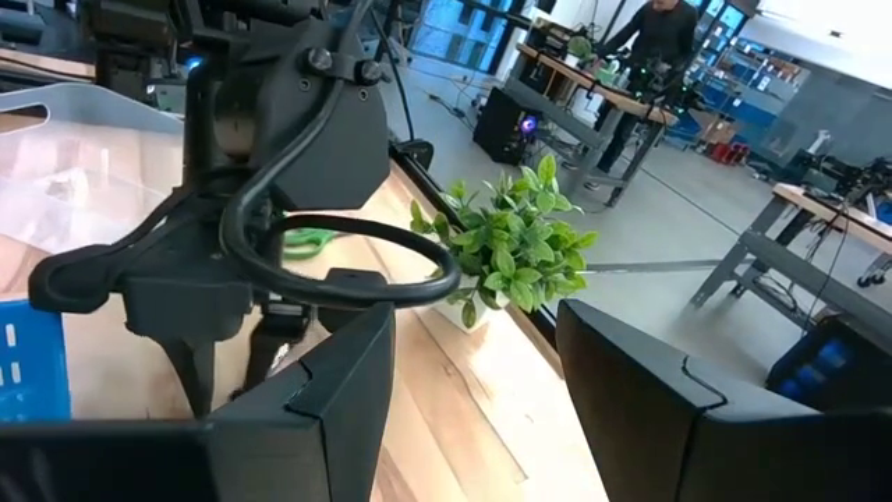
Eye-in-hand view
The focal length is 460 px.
Need the left-right offset of the potted plant located at (516,248) wrt the fingertips.
right: 4.8cm
After a 40cm push forward along its pointing axis, is the end effector still shy of the potted plant located at (516,248)? True or false?
false
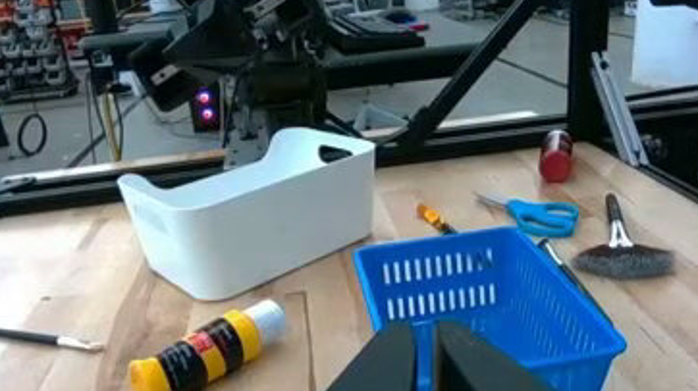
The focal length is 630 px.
Need the left-right offset of the white bin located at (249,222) wrt the fingertips.
left: 10.2cm
After a 20cm push forward along its pointing axis, is the end effector still shy of the brush located at (621,259)? True or false?
true
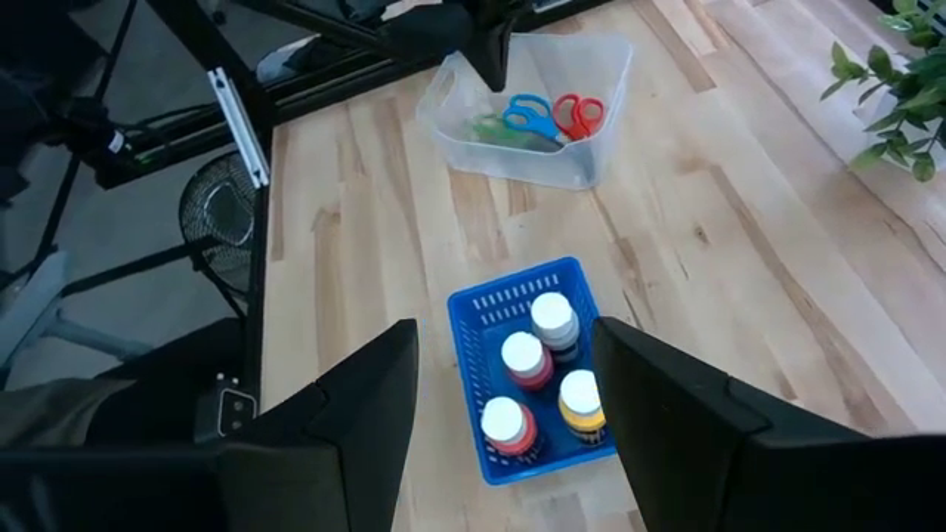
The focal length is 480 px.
Need the left-right offset of the bottle located at (556,327) wrt the fingertips.
right: 4.7cm
After a 10cm push forward along its pointing axis, is the end effector still shy of the bottle located at (556,327)? True or false?
true
